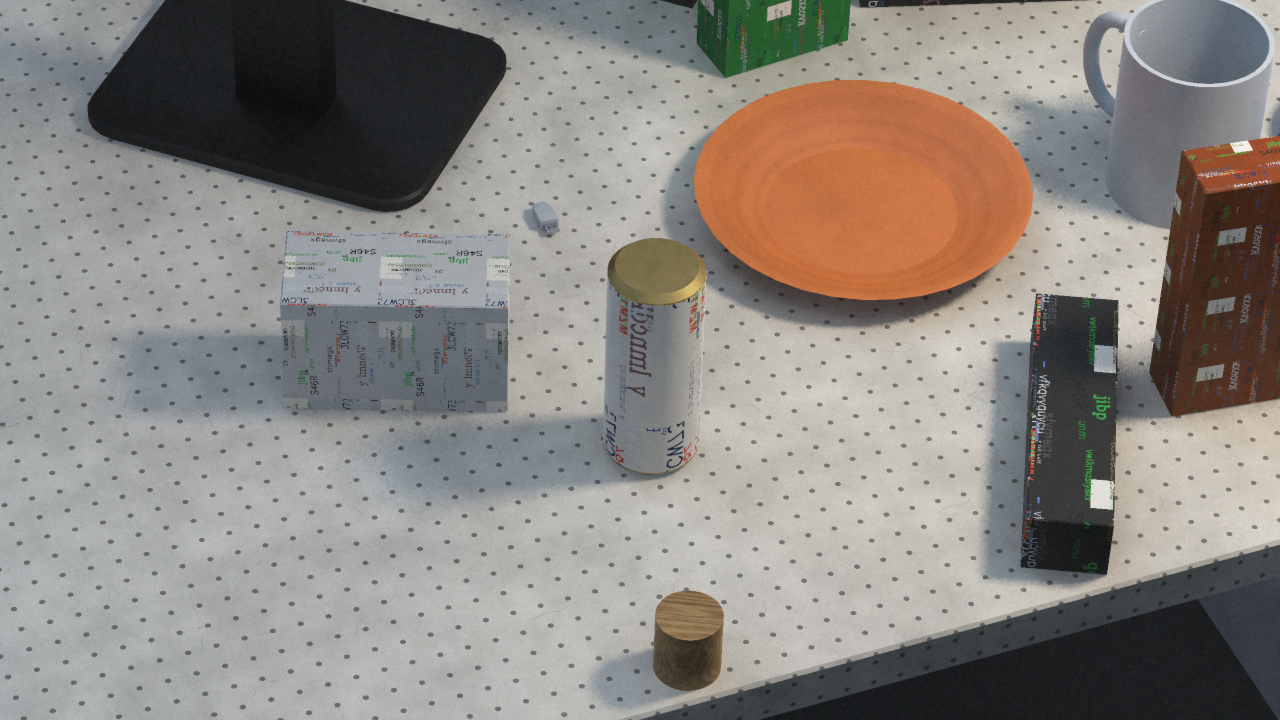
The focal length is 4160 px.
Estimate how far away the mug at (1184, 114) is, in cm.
246.9
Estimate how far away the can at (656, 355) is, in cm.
223.0
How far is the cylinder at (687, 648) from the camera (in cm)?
218.5
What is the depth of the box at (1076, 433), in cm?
229.0
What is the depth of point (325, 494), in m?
2.275
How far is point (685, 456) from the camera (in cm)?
228.9
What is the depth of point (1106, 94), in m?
2.494
